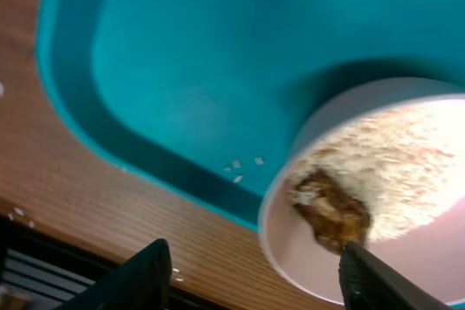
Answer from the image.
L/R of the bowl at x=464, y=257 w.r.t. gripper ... right
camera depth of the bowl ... 13.7 centimeters
